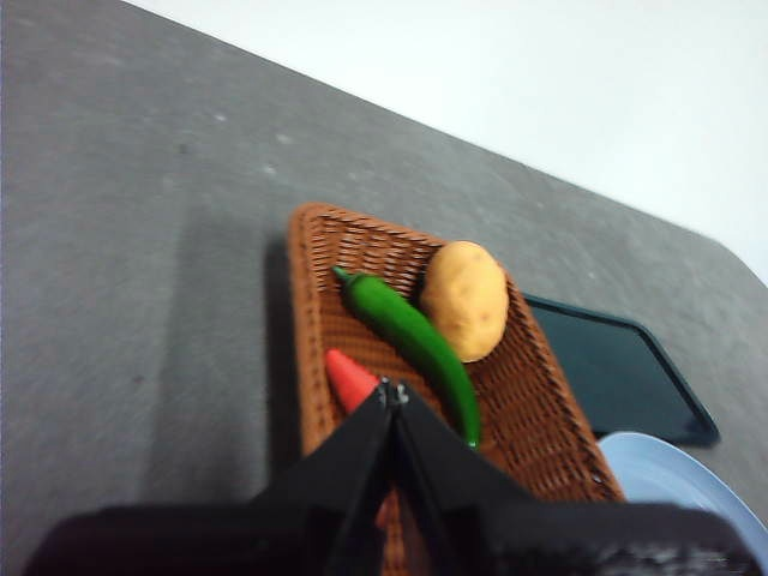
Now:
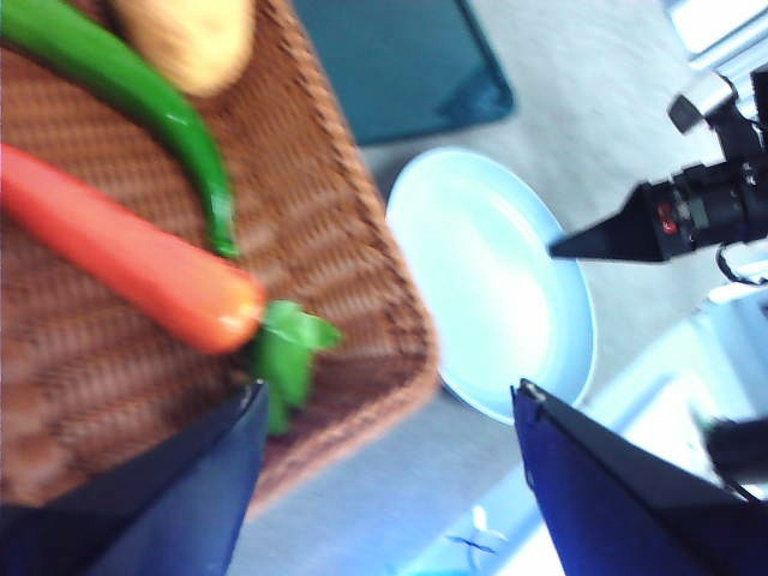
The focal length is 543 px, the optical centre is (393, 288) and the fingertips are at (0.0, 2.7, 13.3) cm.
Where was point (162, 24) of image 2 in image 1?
[456, 313]
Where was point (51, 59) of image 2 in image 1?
[383, 325]
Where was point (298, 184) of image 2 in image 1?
[533, 436]
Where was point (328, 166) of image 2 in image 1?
[560, 422]
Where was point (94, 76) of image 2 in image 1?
[406, 338]
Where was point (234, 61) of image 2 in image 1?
[494, 343]
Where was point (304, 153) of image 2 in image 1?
[539, 413]
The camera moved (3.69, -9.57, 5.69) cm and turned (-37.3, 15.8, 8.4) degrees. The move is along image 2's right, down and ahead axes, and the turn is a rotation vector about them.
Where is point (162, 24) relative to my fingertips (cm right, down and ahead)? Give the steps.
In image 1: (456, 313)
Lens distortion: small
With the camera's turn undone = (456, 313) rotated by (37.3, -15.8, -8.4) degrees = (269, -90)
Parallax in y = -90 - 24 = -114 px
Pixels from centre = -90 - 288 = -378 px
Depth = (focal length * move down - pixels from centre * move ahead) / parallax = (543 * (-9.57) - (-378) * 5.69) / (-114) = (-5196.51 - (-2150.82)) / (-114) = -3045.69 / (-114) = 26.7 cm
Right of the camera: about -11.3 cm
Down from the camera: about -12.9 cm
From the fingertips = (right, down, depth) - fingertips = (-11.3, -12.9, 26.7) - (0.0, 2.7, 13.3) = (-11.3, -15.6, 13.4) cm
Between the fingers? no
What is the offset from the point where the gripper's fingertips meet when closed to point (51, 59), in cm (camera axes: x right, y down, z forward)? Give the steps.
In image 1: (383, 325)
Lens distortion: small
With the camera's turn undone = (383, 325) rotated by (37.3, -15.8, -8.4) degrees = (181, -65)
Parallax in x = 181 - 51 = 130 px
Pixels from centre = 181 - 393 = -212 px
Depth = (focal length * move right - pixels from centre * move ahead) / parallax = (543 * 3.69 - (-212) * 5.69) / 130 = (2003.67 - (-1206.28)) / 130 = 3209.95 / 130 = 24.7 cm
Right of the camera = (x - centre x) * depth / focal length = (51 - 393) * 24.7 / 543 = -15.6 cm
Down from the camera = (y - centre y) * depth / focal length = (59 - 288) * 24.7 / 543 = -10.4 cm
From the fingertips = (right, down, depth) - fingertips = (-15.6, -10.4, 24.7) - (0.0, 2.7, 13.3) = (-15.6, -13.1, 11.4) cm
Between the fingers? no
